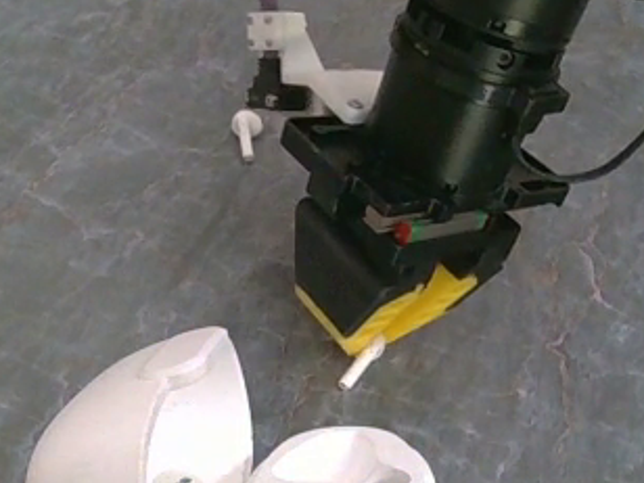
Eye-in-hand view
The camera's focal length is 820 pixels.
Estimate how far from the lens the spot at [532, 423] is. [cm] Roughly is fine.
36
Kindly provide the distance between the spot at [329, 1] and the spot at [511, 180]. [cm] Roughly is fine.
30
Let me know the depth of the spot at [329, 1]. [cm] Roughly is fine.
58
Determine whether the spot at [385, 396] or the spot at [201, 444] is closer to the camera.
spot at [201, 444]
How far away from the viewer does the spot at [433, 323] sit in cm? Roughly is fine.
39
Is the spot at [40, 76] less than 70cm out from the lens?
Yep
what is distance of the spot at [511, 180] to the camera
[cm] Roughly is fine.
32
